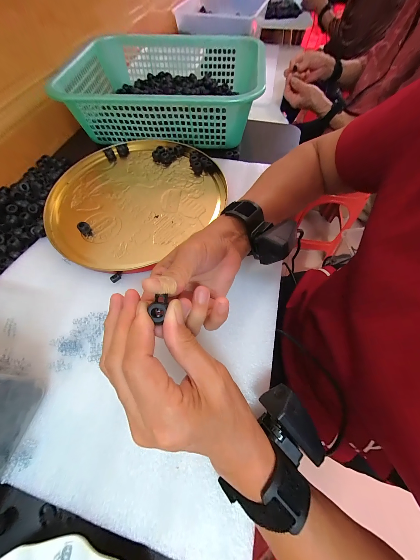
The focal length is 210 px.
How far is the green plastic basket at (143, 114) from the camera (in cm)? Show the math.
Edges: (46, 87), (266, 87)
Physical size ≈ 46.9 cm
Size in the image = 266 - 46 = 220 px
Distance = focal length · physical size / size in the image = 210 · 46.9 / 220 = 44.8 cm
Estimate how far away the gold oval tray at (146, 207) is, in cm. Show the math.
Edges: (44, 207), (225, 205)
Physical size ≈ 31.2 cm
Size in the image = √((225 - 44)² + (207 - 205)²) = 181 px
Distance = focal length · physical size / size in the image = 210 · 31.2 / 181 = 36.2 cm
